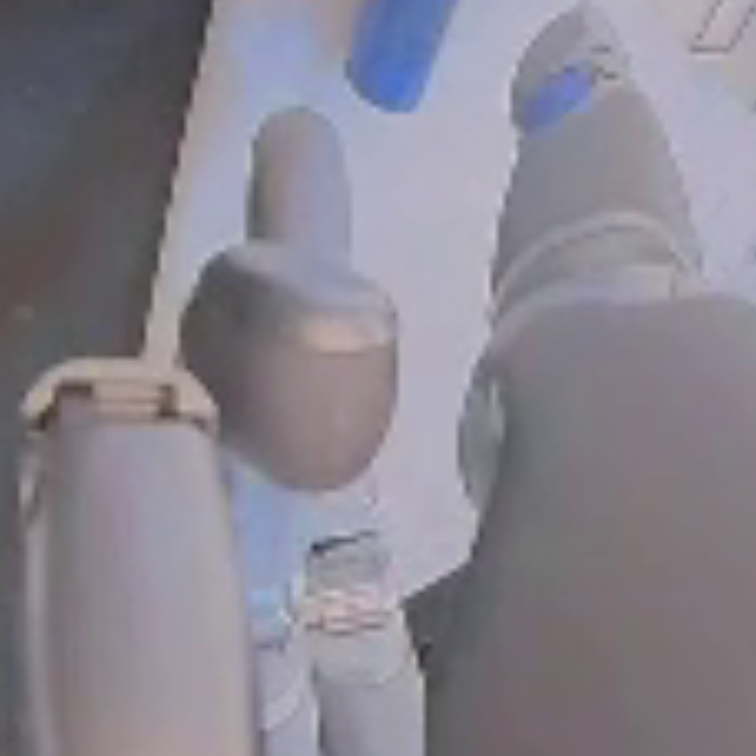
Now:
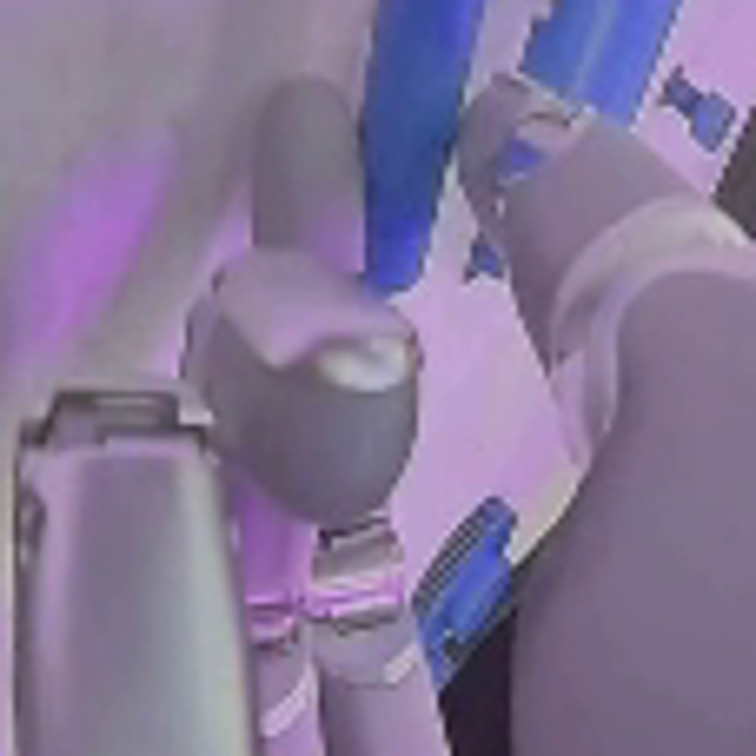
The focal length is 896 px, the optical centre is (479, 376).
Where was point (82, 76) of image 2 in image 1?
out of view
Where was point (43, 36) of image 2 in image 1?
out of view
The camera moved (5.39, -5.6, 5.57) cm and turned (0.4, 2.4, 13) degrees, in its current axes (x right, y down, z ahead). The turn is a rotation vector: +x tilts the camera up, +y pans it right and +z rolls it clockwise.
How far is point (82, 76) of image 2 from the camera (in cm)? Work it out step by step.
Match in image 1: out of view, so can't triangulate
Estimated depth: about 10.0 cm
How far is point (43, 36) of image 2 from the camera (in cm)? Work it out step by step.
Match in image 1: out of view, so can't triangulate
Estimated depth: about 9.3 cm
